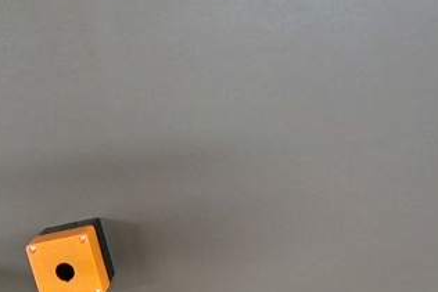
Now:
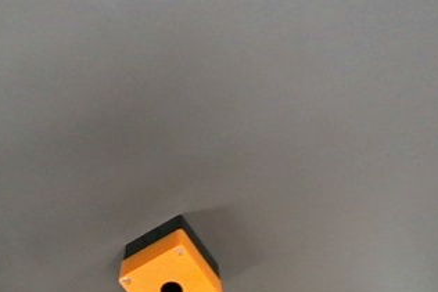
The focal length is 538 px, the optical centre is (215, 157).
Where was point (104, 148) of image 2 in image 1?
[57, 141]
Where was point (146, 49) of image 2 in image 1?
[117, 75]
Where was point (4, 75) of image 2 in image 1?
[3, 57]
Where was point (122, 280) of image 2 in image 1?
[29, 248]
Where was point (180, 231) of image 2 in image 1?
[91, 227]
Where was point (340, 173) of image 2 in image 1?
[237, 227]
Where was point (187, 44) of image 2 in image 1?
[149, 83]
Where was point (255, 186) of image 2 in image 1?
[166, 214]
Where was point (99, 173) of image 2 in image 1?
[46, 159]
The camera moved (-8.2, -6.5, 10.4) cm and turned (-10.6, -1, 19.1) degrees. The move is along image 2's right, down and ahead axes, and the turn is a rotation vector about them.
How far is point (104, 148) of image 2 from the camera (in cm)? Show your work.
Match in image 1: (57, 141)
Lens distortion: small
Without the rotation = (57, 141) rotated by (10.6, 1, -19.1) degrees = (52, 94)
Parallax in y = 94 - 148 = -54 px
Pixels from centre = 94 - 157 = -63 px
Depth = (focal length × move down - pixels from centre × move ahead) / parallax = (538 × (-6.5) - (-63) × 10.4) / (-54) = (-3497 - (-655.2)) / (-54) = -2841.8 / (-54) = 52.6 cm
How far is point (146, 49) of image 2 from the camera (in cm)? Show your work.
Match in image 1: (117, 75)
Lens distortion: small
Without the rotation = (117, 75) rotated by (10.6, 1, -19.1) degrees = (84, 9)
Parallax in x = 84 - 146 = -62 px
Pixels from centre = 84 - 215 = -131 px
Depth = (focal length × move right - pixels from centre × move ahead) / parallax = (538 × (-8.2) - (-131) × 10.4) / (-62) = (-4411.6 - (-1362.4)) / (-62) = -3049.2 / (-62) = 49.2 cm
